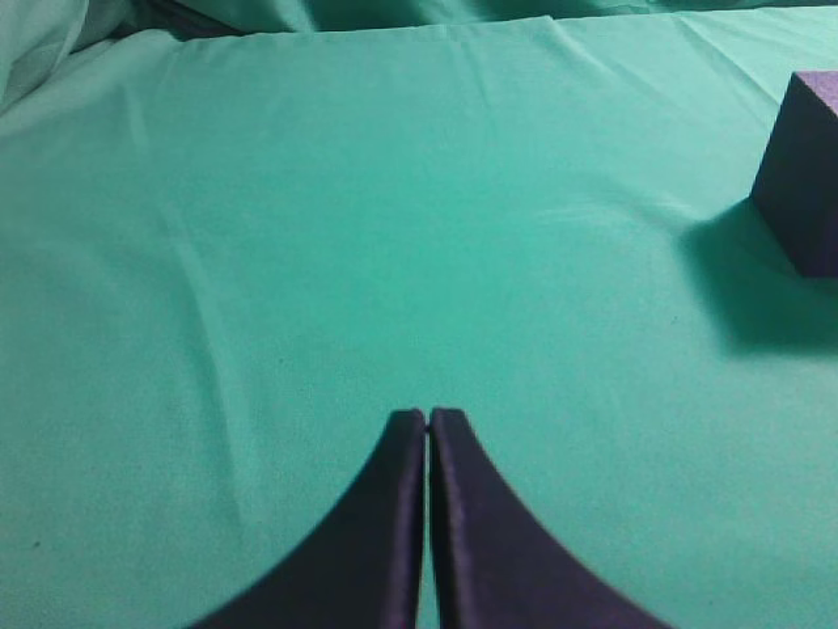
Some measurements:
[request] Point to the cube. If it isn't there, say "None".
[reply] x=801, y=171
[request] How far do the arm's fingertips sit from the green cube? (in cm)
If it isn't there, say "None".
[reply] None
